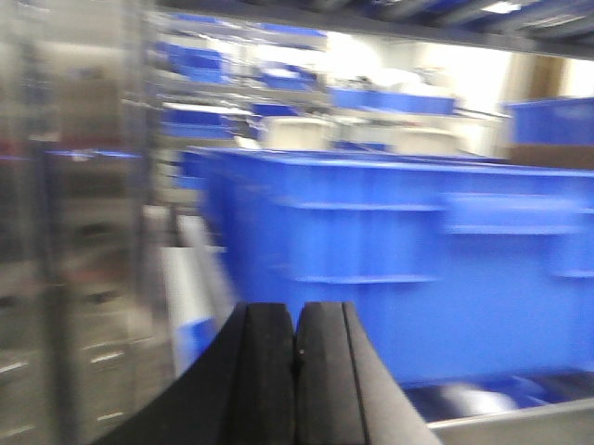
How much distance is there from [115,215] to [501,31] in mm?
1138

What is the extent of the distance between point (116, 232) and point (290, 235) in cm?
11.1

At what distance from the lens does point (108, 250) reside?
0.296 m

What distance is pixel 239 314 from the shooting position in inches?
4.01

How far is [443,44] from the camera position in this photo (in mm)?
1031

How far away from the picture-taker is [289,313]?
0.335 ft

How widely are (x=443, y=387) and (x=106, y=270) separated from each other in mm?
263

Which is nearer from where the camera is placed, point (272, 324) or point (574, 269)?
point (272, 324)

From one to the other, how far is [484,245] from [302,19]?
2.493ft

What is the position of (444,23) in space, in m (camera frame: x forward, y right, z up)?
(1.062, 0.367, 0.411)

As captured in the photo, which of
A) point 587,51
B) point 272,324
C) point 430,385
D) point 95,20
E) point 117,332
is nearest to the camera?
point 272,324

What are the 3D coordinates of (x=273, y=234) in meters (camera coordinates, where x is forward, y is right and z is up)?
(0.342, -0.009, -0.024)

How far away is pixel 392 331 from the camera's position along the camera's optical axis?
328 mm

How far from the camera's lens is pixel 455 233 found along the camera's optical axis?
0.305m

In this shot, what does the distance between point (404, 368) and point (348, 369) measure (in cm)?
28.1

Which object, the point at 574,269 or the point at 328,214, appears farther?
the point at 574,269

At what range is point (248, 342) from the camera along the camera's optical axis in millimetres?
92

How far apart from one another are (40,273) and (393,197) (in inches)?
8.86

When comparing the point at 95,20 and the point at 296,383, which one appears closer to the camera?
the point at 296,383

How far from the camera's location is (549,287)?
0.359 metres

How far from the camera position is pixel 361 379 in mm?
80

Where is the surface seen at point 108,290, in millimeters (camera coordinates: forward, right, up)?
(304, -117, -59)

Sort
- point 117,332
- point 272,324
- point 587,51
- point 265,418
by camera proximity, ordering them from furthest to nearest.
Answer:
point 587,51 > point 117,332 > point 272,324 > point 265,418
